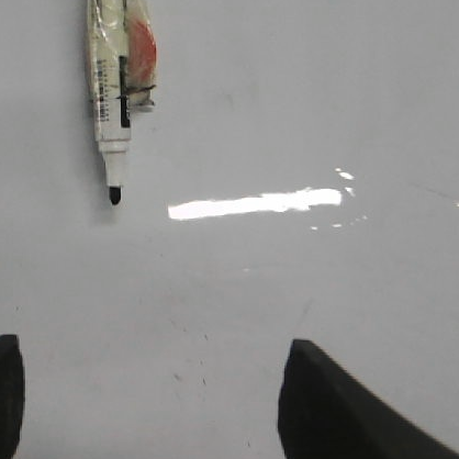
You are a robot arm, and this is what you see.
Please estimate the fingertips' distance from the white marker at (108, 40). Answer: 14.0 cm
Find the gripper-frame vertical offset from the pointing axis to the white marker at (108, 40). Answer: 6.4 cm up
